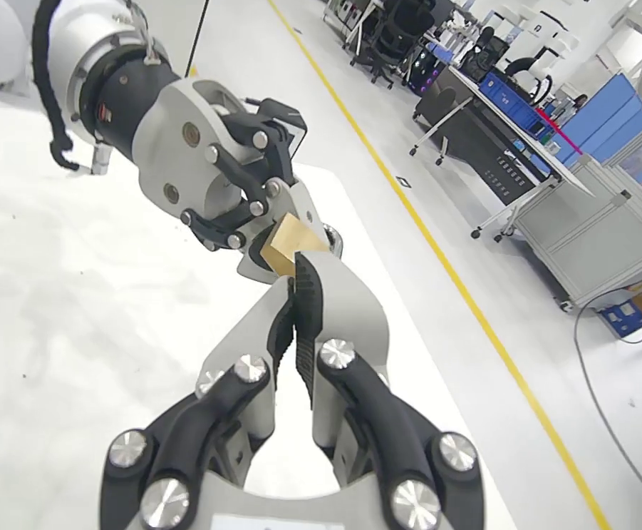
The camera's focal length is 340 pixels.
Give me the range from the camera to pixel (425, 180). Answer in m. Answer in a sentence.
That's 3.09 metres.
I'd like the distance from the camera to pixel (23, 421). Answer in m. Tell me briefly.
Around 0.24 metres.
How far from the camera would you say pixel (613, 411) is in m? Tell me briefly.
2.22 metres from the camera.
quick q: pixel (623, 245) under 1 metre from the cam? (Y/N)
N
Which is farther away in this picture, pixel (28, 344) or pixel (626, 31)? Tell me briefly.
Pixel (626, 31).
